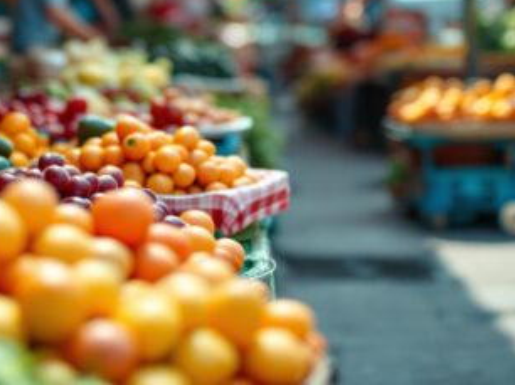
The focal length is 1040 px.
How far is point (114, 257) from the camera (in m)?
2.04
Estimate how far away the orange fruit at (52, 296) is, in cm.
175.2
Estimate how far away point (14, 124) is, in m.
4.50
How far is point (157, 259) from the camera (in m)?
2.17
